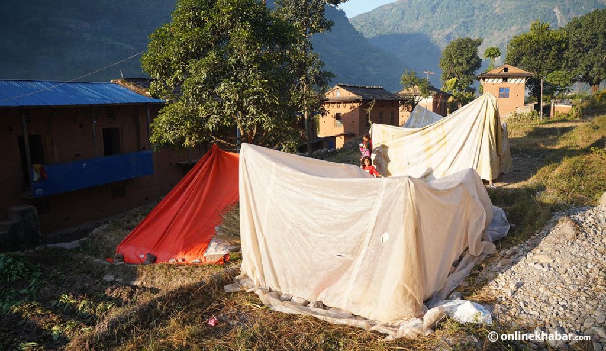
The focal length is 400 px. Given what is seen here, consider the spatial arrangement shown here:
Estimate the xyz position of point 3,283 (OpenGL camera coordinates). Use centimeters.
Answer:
(-502, -182, -671)

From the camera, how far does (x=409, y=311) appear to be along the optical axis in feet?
13.2

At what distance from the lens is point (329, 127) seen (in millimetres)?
25109

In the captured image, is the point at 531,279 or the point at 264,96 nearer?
the point at 531,279

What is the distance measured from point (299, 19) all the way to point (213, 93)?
13.5m

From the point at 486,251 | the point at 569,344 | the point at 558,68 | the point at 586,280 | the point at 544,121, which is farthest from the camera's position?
the point at 558,68

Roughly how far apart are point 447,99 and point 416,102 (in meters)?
9.36

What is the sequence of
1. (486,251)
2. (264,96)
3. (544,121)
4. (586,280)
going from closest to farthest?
(586,280)
(486,251)
(264,96)
(544,121)

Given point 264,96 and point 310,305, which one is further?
point 264,96

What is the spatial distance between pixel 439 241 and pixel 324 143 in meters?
19.6

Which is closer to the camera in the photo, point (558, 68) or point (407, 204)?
point (407, 204)

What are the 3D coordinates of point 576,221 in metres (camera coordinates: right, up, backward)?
(3.78, -0.63, -5.54)

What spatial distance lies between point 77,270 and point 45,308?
168 cm

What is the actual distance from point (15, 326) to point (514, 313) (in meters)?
6.16

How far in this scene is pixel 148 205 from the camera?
537 inches

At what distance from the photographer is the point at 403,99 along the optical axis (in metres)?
25.8

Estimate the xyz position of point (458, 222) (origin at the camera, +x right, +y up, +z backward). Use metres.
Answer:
(1.92, -0.58, -4.93)

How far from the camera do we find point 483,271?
505 cm

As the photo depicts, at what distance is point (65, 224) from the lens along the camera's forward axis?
37.5 feet

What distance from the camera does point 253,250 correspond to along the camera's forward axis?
5.18m

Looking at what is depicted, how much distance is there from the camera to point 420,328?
3.84 m

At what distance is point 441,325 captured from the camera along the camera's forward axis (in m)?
3.92

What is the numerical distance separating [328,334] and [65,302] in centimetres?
423
